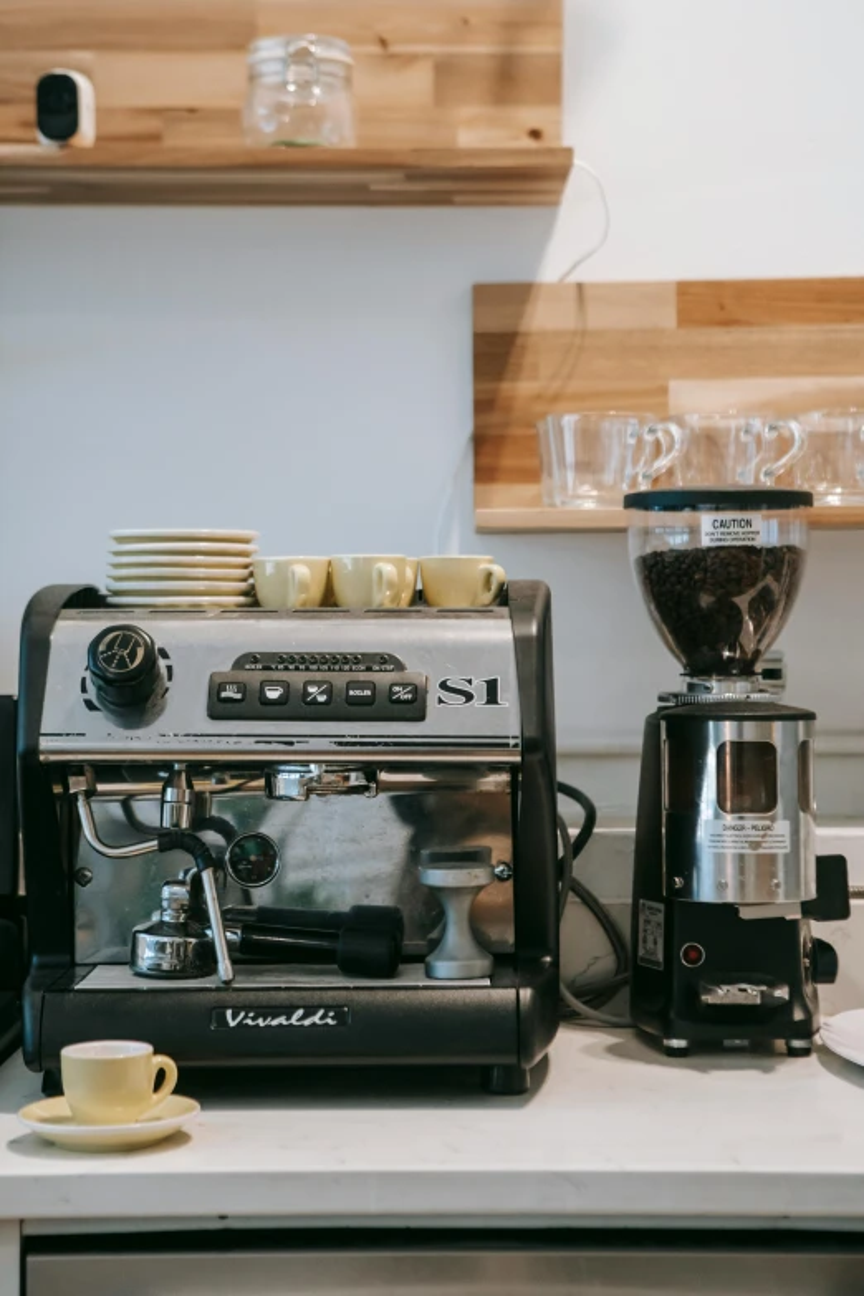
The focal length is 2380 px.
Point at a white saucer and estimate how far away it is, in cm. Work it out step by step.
Position in the image: (106, 1136)
Opposite edges: (22, 1124), (196, 1116)
Size in the image = √((196 - 22)² + (1124 - 1116)²) = 174 px
Actual size ≈ 12.3 cm
Depth = focal length · actual size / size in the image = 2380 · 12.3 / 174 = 168.2 cm
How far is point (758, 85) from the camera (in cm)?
225.1
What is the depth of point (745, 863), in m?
1.883
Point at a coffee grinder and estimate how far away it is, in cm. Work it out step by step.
Position in the image: (729, 785)
Opposite edges: (719, 492), (734, 1043)
Size in the image = √((734 - 719)² + (1043 - 492)²) = 551 px
Actual size ≈ 44.3 cm
Depth = focal length · actual size / size in the image = 2380 · 44.3 / 551 = 191.4 cm
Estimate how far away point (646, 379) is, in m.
2.237
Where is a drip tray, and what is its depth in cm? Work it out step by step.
Position in the image: (273, 980)
Opposite edges: (81, 980), (489, 980)
Size in the image = 489 - 81 = 408 px
Actual size ≈ 31.1 cm
Depth = focal length · actual size / size in the image = 2380 · 31.1 / 408 = 181.4 cm
